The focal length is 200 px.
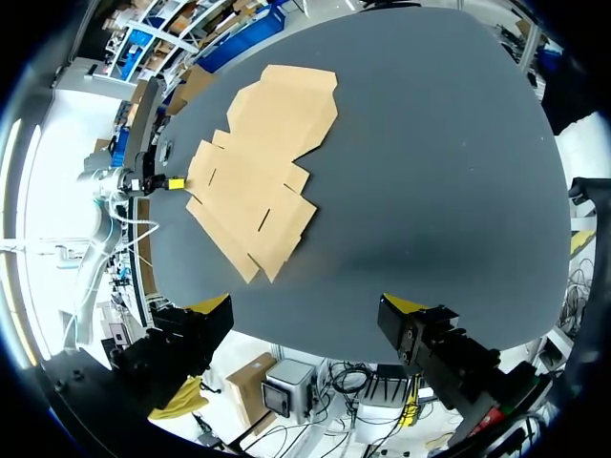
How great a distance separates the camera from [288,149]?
1.040 feet

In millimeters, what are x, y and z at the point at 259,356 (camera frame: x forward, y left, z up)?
(1249, 360, -941)

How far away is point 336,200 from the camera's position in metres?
0.280

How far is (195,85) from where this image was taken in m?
1.348

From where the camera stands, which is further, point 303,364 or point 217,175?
point 303,364

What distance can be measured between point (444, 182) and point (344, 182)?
0.459 ft

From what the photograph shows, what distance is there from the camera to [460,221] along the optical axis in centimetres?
20.0

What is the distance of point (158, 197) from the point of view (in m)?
0.595

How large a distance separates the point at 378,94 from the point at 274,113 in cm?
19.4

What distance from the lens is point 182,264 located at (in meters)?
0.485

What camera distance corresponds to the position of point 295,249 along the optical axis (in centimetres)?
31.0

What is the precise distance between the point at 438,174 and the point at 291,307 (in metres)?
0.297

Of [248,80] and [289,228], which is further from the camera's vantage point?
[248,80]

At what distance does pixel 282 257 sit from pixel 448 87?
0.388m

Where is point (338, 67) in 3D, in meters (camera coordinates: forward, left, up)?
(0.273, -0.055, 0.294)

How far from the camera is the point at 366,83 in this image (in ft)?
0.829

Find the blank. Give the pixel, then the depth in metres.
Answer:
[258, 172], 0.347 metres
